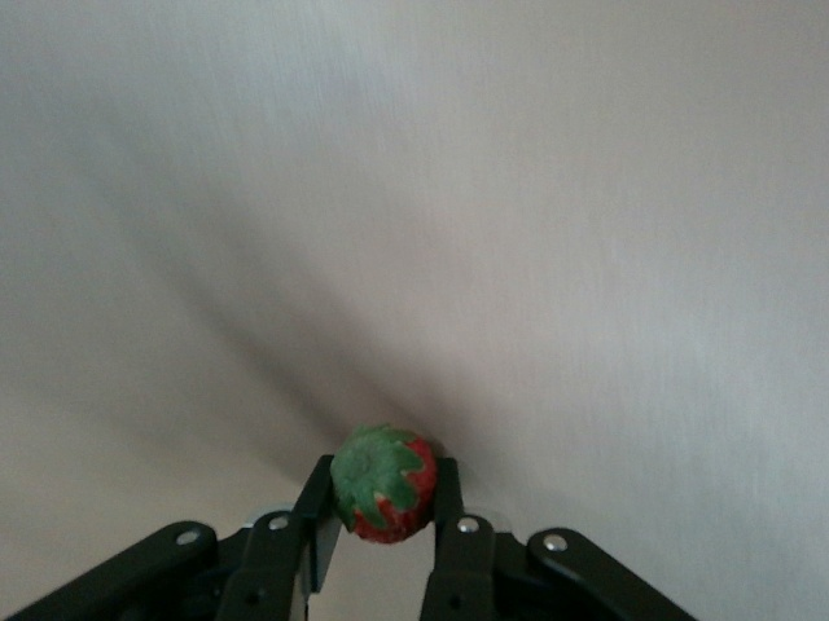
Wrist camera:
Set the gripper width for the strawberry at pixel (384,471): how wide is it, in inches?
1.1 in.
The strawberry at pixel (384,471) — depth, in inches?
5.3 in.
